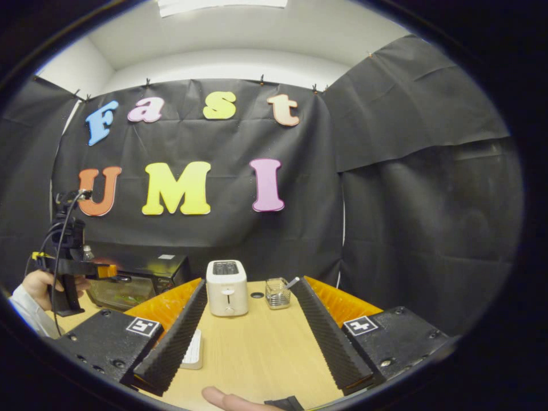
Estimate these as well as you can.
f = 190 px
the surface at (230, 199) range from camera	89.3 cm
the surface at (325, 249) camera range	100.5 cm
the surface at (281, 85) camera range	106.2 cm
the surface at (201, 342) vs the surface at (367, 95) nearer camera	The surface at (201, 342)
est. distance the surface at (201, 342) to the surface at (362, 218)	91.4 cm
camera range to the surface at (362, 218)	88.9 cm
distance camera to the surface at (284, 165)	97.2 cm
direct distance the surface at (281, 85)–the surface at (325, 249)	127.6 cm
